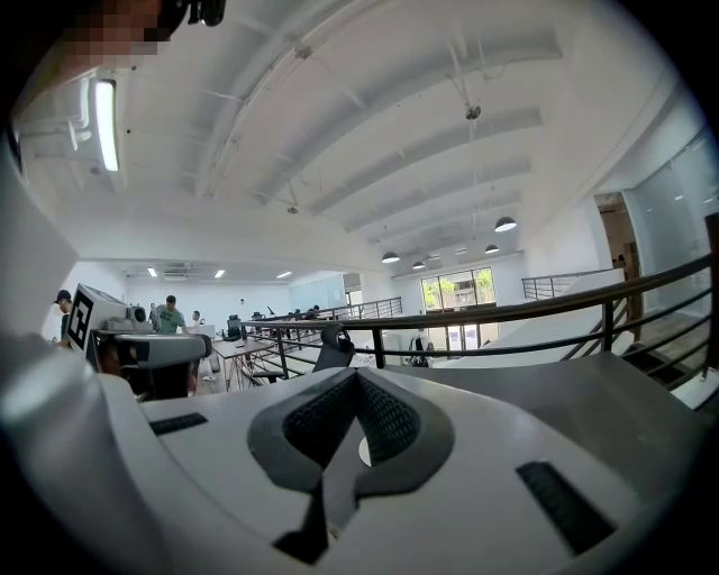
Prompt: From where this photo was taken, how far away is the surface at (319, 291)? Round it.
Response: About 231 in

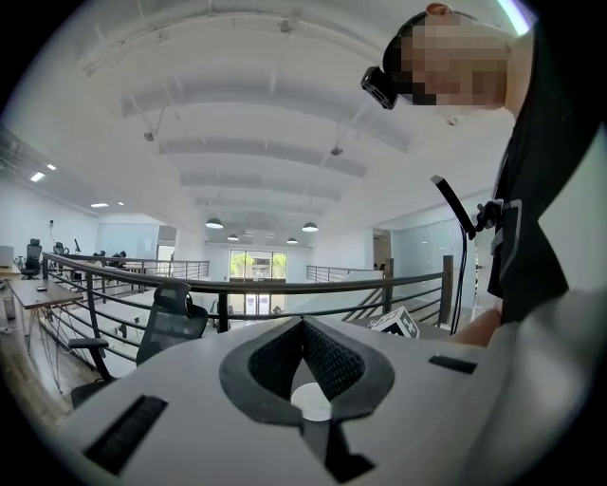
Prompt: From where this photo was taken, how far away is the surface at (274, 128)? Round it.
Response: About 97 in

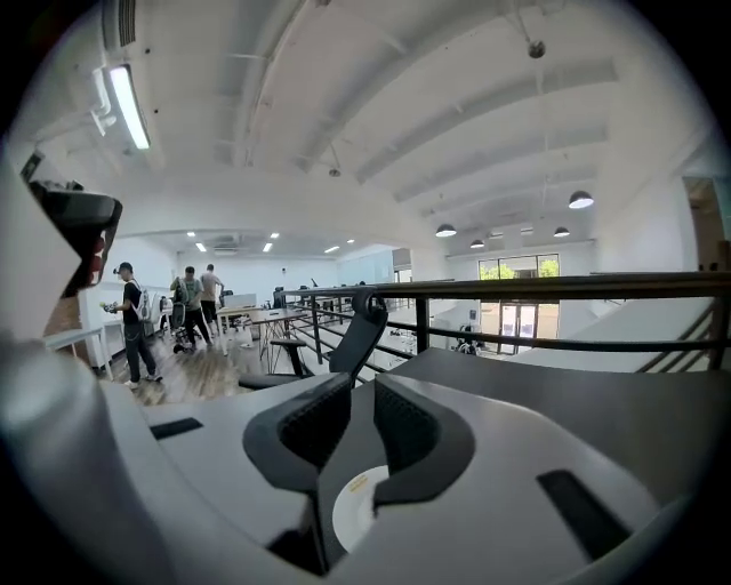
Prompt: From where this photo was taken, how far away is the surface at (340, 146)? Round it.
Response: About 112 in

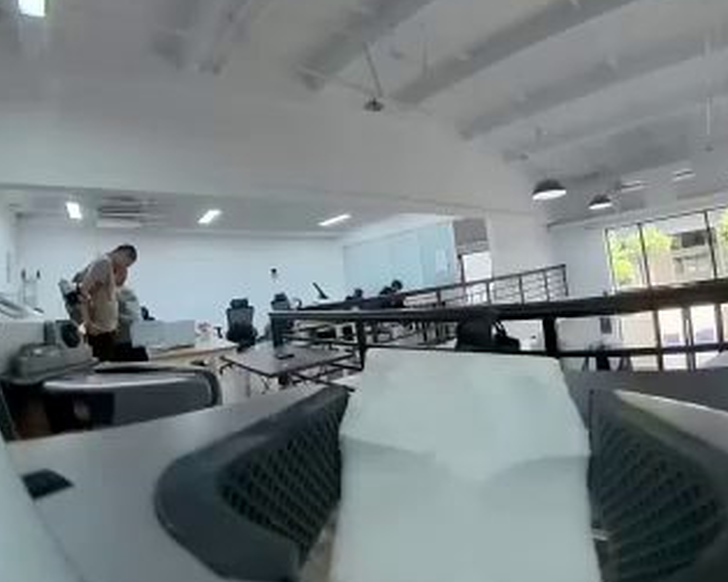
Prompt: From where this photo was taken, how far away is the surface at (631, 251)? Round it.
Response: About 205 in

